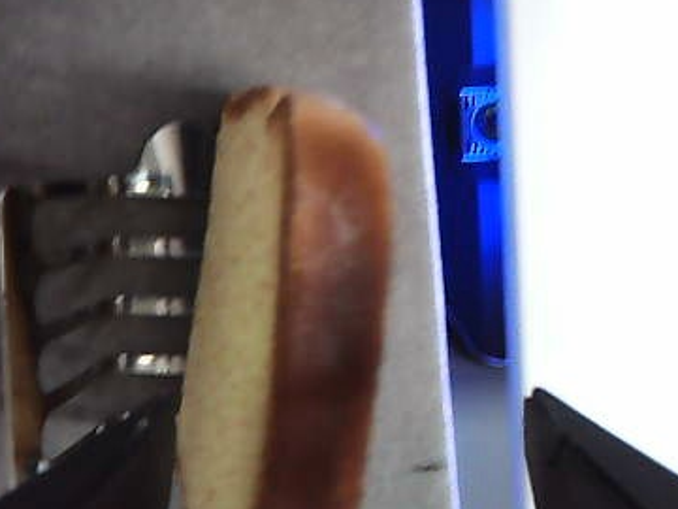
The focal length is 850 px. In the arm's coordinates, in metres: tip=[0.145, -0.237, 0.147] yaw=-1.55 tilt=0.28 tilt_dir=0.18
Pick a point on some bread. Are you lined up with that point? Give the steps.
Bread: at (290, 361)
Where the gripper would land: (353, 402)
Offset right in the image ≈ -0.011 m
Offset up in the image ≈ 0.007 m
Image right, in the arm's axes = (cos(yaw), sin(yaw)) = (cos(-1.55), sin(-1.55)) = (0.021, -1.000)
Image up, in the arm's axes = (-sin(yaw), cos(yaw)) = (1.000, 0.021)
Move = offset right × image right + offset up × image up = -0.011 × (0.021, -1.000) + 0.007 × (1.000, 0.021) = (0.007, 0.011) m
Goal = tip + move = (0.145, -0.237) + (0.007, 0.011) = (0.152, -0.226) m
Length of the move = √(0.007² + 0.011²) = 0.013 m
Lined up (within 0.02 m)? 0.013 < 0.02, so yes
